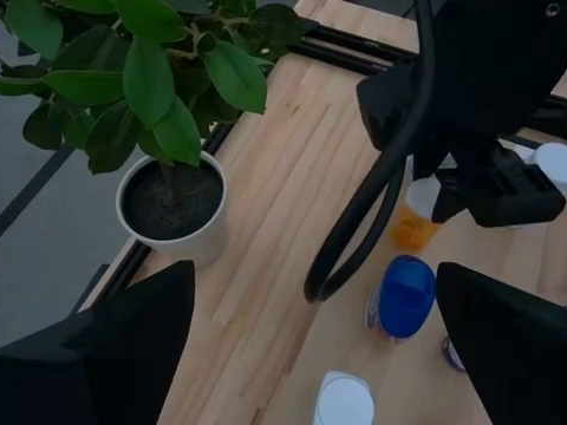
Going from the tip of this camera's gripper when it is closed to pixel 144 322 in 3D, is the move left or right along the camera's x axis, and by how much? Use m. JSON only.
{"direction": "left", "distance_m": 0.039}

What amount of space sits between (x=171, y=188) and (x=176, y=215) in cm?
3.8

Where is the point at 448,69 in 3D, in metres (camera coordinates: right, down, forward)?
(0.078, -0.068, 0.178)

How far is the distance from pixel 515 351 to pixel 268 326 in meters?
0.46

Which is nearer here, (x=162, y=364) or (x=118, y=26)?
(x=162, y=364)

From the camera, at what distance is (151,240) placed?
0.42m

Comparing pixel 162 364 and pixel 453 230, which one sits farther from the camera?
pixel 453 230

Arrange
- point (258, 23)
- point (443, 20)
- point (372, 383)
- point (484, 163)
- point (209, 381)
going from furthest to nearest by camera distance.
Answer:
point (209, 381) → point (372, 383) → point (484, 163) → point (258, 23) → point (443, 20)

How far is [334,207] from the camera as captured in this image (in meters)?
0.60

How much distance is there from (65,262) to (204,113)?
1485 mm

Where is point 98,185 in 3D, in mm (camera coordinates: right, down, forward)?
(-782, -113, 1623)

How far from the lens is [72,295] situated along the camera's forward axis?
55.72 inches

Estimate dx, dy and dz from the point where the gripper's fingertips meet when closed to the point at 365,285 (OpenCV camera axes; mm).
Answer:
(72, 54, 277)

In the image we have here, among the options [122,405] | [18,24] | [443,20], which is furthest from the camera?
[18,24]

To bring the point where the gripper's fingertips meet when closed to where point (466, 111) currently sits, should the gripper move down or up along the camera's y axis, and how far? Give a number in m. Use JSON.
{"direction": "up", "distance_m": 0.071}

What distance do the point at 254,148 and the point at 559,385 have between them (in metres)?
0.61

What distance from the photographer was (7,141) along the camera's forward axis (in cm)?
174.4

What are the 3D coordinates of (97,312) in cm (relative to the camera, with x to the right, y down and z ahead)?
(-3.6, 1.9, 7.3)

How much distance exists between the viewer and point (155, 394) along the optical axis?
0.08 m

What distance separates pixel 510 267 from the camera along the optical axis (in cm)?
39.3

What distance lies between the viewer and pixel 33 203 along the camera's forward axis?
1595mm

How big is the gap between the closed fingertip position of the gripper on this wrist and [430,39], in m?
0.12

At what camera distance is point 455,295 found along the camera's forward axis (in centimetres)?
9.7

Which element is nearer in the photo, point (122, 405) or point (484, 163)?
point (122, 405)

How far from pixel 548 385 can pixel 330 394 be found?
22.4cm

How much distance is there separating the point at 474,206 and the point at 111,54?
226 millimetres

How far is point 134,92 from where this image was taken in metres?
0.19
